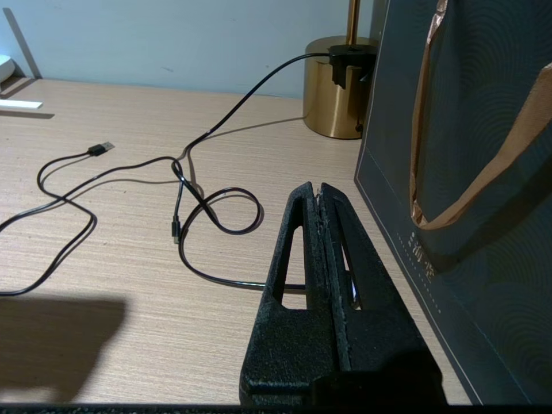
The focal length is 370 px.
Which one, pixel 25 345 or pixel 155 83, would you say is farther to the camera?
pixel 155 83

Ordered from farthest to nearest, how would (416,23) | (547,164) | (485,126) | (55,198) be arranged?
(55,198) → (416,23) → (485,126) → (547,164)

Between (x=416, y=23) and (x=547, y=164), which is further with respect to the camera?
(x=416, y=23)

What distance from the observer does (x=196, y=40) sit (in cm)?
60.6

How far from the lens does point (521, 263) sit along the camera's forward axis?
0.210 meters

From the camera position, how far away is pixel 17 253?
383 millimetres

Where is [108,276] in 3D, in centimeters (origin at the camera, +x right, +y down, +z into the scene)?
(-16.0, 6.7, 36.0)

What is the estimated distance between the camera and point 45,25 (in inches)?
24.48

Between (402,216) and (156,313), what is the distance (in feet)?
0.794

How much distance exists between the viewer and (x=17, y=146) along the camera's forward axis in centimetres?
52.5

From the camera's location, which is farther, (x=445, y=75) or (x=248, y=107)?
(x=248, y=107)

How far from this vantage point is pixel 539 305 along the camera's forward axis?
202mm

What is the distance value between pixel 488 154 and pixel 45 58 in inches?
28.78

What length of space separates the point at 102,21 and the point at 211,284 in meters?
0.501

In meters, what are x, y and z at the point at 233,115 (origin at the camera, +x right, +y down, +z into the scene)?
(-0.068, -0.144, 0.590)

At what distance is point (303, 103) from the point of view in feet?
1.872

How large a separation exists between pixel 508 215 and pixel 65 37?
70.7cm

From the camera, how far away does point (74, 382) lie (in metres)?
0.285

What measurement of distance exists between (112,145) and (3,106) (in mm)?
213

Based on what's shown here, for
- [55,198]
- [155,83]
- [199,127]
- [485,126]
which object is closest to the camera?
[485,126]

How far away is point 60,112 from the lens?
594 mm

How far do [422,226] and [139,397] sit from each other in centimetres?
23.9

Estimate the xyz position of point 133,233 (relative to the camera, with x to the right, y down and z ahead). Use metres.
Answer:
(-0.153, 0.029, 0.402)
